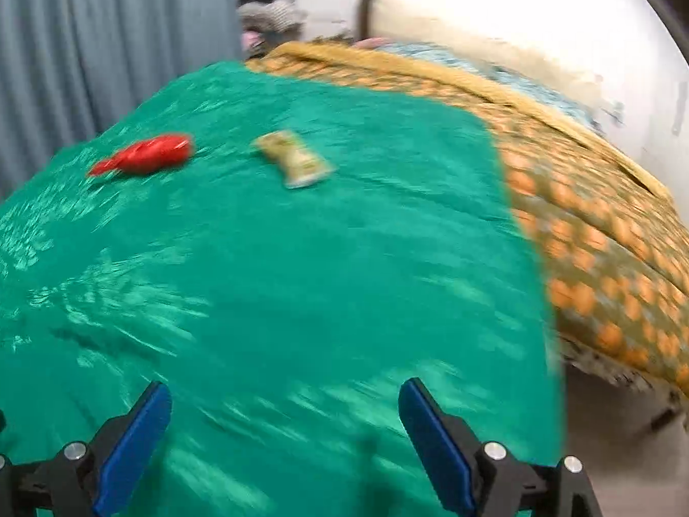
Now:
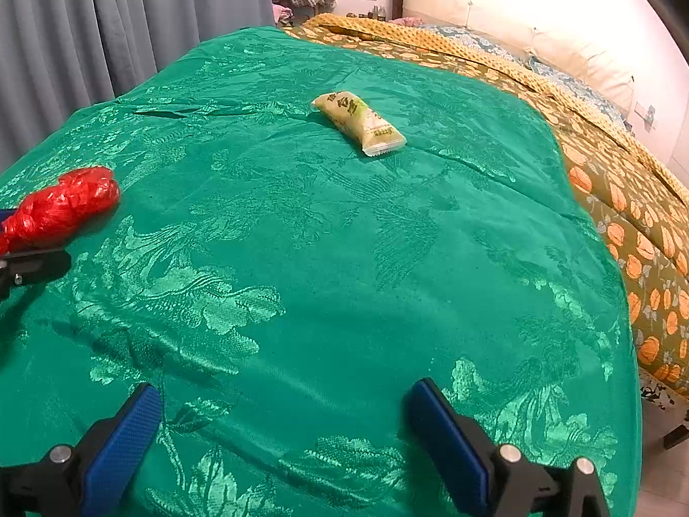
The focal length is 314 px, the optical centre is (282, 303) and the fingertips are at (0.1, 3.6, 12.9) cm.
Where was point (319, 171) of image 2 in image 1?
[255, 203]
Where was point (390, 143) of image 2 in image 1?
[315, 174]
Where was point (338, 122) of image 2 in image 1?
[274, 159]
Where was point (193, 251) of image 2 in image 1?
[153, 273]
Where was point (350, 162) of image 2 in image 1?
[282, 193]
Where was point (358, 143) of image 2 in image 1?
[288, 177]
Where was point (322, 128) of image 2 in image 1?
[262, 165]
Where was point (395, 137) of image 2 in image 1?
[320, 168]
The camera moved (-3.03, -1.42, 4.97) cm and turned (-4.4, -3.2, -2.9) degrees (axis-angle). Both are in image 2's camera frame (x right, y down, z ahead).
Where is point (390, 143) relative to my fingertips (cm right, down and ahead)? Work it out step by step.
In image 1: (315, 174)
Lens distortion: too large to triangulate
Depth by eye ≈ 20.8 cm
Right of the camera ≈ 8.4 cm
Down from the camera ≈ -12.3 cm
Offset = (right, down, depth) - fingertips = (8.4, -12.3, 20.8) - (0.1, 3.6, 12.9) = (8.3, -15.9, 7.9) cm
Would closing now pinch that exact spot? no
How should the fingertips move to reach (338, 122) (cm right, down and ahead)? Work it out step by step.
In image 1: (274, 159)
Lens distortion: too large to triangulate
Depth by eye ≈ 23.3 cm
Right of the camera ≈ 4.9 cm
Down from the camera ≈ -15.4 cm
Offset = (right, down, depth) - fingertips = (4.9, -15.4, 23.3) - (0.1, 3.6, 12.9) = (4.8, -19.0, 10.4) cm
Would closing now pinch that exact spot? no
